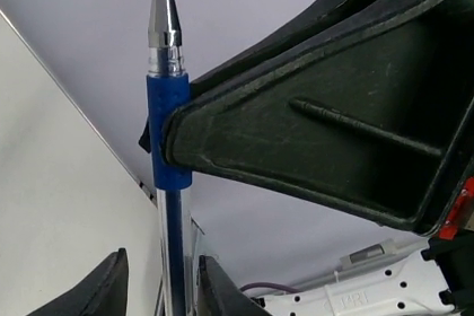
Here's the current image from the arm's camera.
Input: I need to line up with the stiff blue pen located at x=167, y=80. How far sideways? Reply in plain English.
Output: 0.3 centimetres to the right, roughly.
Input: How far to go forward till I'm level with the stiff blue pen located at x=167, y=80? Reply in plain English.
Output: 0.8 centimetres from the fingertips.
